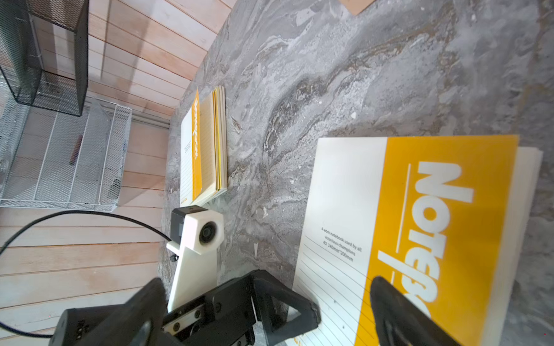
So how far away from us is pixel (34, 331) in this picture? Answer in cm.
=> 53.0
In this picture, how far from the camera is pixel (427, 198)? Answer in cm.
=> 15.2
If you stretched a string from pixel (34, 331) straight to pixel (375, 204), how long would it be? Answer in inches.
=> 34.3
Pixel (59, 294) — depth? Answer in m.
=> 0.573
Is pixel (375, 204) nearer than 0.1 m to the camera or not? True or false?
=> False.
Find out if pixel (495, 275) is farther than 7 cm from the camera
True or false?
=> True.
